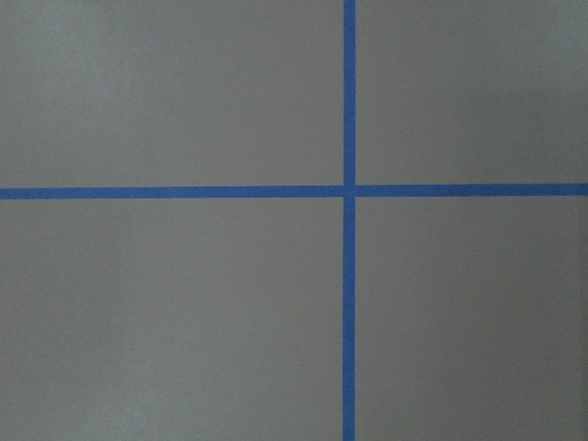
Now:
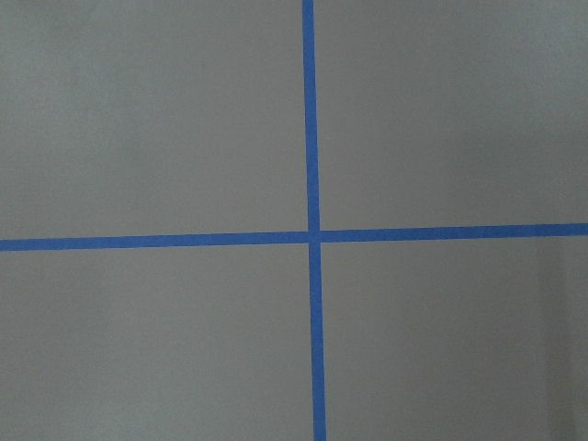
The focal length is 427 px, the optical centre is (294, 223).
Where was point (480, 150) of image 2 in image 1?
[523, 106]
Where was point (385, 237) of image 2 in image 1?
[422, 193]
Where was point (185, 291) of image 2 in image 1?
[217, 243]
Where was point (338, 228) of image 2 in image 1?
[374, 183]
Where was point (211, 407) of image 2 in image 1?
[241, 358]
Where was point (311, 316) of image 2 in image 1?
[344, 271]
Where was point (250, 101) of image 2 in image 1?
[287, 52]
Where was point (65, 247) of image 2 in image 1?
[99, 196]
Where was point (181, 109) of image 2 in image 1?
[217, 60]
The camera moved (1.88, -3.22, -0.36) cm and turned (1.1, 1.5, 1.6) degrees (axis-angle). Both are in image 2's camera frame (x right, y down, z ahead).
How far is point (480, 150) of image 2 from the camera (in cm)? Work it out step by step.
Match in image 1: (523, 106)
Lens distortion: small
Corrected for the turn = (523, 106) rotated by (-1.1, -1.5, -1.6) degrees = (505, 110)
Disparity in y = 110 - 150 = -40 px
Pixels from centre = 110 - 223 = -113 px
Depth = (focal length * move down - pixels from centre * move ahead) / disparity = (427 * (-3.22) - (-113) * (-0.36)) / (-40) = (-1374.94 - 40.68) / (-40) = -1415.62 / (-40) = 35.4 cm
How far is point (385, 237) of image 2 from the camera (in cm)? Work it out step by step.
Match in image 1: (422, 193)
Lens distortion: small
Corrected for the turn = (422, 193) rotated by (-1.1, -1.5, -1.6) degrees = (409, 198)
Disparity in y = 198 - 237 = -39 px
Pixels from centre = 198 - 223 = -25 px
Depth = (focal length * move down - pixels from centre * move ahead) / disparity = (427 * (-3.22) - (-25) * (-0.36)) / (-39) = (-1374.94 - 9) / (-39) = -1383.94 / (-39) = 35.5 cm
